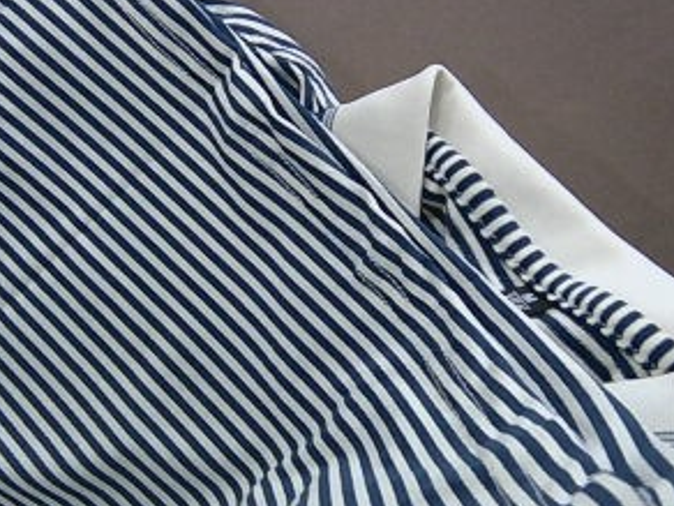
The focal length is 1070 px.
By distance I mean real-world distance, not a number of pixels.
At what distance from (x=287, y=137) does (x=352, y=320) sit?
0.065m

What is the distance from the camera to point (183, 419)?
34.5 cm

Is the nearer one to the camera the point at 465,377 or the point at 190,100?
the point at 465,377

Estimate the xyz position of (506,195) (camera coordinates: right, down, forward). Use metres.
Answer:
(0.053, -0.018, 0.339)

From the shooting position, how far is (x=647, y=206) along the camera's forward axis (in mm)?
349

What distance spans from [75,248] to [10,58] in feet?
0.241

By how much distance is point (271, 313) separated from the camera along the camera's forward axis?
34.6 cm

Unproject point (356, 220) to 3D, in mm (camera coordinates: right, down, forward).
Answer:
(6, -10, 345)

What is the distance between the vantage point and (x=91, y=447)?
1.141ft

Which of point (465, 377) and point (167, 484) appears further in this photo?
point (167, 484)

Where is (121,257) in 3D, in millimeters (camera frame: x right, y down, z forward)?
(-73, 2, 361)

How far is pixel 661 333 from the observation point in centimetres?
30.7

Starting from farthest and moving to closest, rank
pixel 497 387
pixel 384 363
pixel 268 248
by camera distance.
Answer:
1. pixel 268 248
2. pixel 384 363
3. pixel 497 387

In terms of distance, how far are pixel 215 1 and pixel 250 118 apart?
0.052 meters

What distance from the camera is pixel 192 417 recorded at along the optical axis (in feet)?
1.129

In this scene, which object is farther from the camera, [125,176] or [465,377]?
[125,176]

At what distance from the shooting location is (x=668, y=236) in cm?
34.6

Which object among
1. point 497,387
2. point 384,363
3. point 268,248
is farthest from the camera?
point 268,248

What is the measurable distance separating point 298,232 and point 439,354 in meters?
0.064

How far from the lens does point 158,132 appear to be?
36.9cm

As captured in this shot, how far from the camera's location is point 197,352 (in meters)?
0.348

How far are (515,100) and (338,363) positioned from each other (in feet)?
0.355

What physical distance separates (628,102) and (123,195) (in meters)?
0.172
